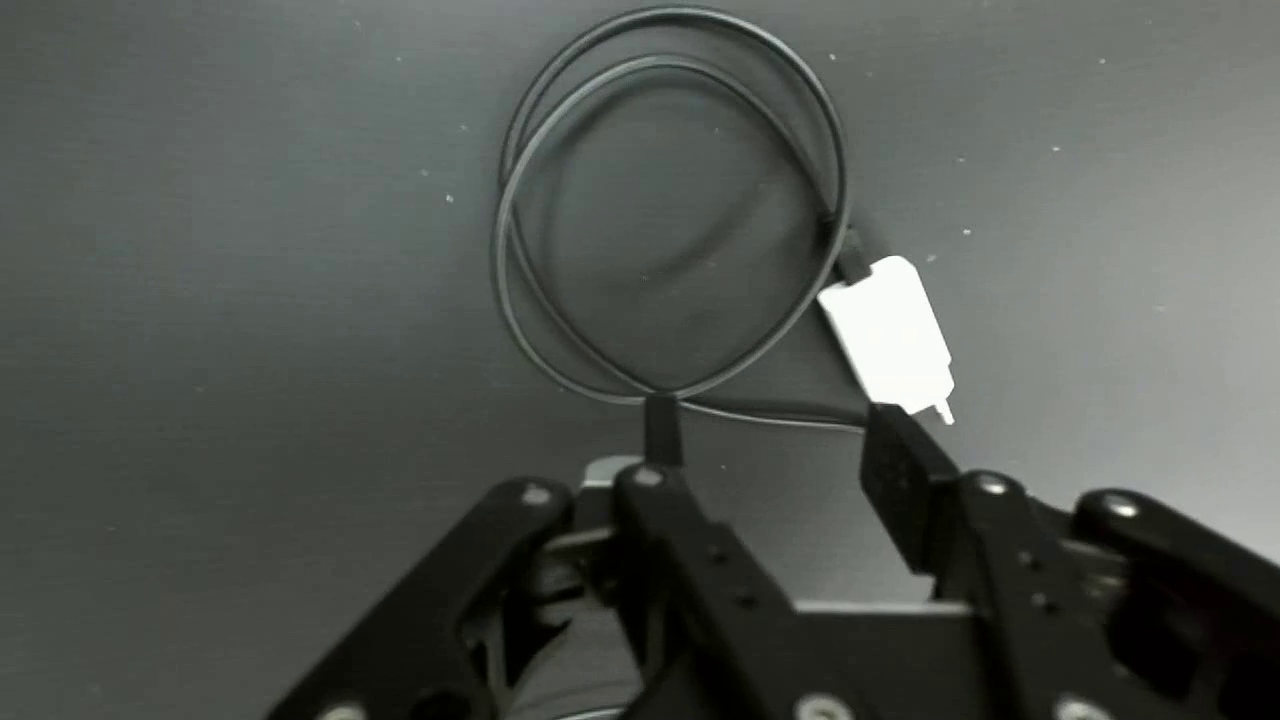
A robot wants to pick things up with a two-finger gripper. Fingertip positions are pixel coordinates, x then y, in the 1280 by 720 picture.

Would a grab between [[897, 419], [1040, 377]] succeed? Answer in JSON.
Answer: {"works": false, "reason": "slips"}

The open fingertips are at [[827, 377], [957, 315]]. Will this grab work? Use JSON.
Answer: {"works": true}

